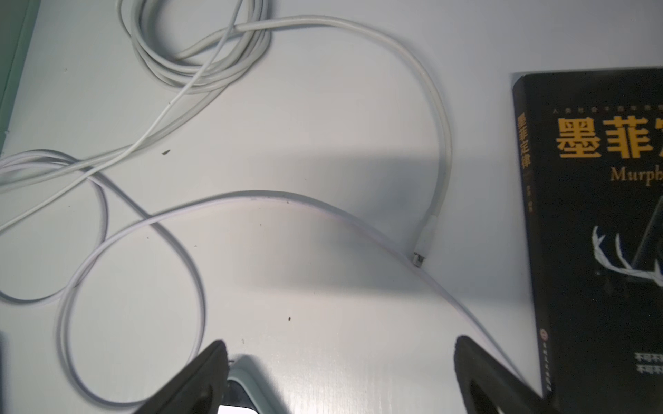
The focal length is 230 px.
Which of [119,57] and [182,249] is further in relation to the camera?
[119,57]

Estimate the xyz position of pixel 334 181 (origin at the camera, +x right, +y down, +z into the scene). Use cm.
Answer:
(0.1, -2.3, 18.1)

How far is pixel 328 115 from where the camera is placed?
0.190 metres

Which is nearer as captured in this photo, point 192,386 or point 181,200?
point 192,386

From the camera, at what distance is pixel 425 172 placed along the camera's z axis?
0.578 ft

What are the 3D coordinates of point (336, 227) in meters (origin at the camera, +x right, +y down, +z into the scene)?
(0.003, 0.010, 0.175)

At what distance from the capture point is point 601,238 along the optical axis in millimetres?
152

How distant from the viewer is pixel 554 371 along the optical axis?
0.144 meters

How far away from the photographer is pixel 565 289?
0.488ft

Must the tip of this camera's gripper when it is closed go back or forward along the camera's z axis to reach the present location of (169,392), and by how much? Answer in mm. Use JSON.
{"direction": "back", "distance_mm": 28}

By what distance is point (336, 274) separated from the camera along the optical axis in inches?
6.64

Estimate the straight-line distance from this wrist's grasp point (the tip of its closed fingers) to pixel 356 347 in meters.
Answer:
0.075

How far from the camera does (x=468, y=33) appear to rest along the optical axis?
193 millimetres

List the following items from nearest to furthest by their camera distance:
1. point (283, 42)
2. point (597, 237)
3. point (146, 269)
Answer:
point (597, 237)
point (146, 269)
point (283, 42)

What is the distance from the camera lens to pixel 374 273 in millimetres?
167

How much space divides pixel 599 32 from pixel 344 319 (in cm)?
29.1

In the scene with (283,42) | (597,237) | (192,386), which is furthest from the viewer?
(283,42)

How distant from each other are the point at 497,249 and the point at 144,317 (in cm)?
26.3

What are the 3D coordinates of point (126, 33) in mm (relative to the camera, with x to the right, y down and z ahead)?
(-195, -157, 218)

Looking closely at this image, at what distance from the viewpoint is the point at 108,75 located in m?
0.212

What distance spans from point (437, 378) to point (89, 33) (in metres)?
0.406

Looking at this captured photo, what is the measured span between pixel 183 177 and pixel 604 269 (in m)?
0.306

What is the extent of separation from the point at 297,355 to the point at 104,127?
0.800 feet

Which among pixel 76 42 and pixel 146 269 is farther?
pixel 76 42

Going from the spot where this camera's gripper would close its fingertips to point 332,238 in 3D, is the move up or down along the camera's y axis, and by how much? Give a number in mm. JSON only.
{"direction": "up", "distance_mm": 33}

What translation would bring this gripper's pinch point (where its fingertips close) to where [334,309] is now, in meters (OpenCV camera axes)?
(0.000, 0.013, 0.069)

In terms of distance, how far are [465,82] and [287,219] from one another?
0.574 ft
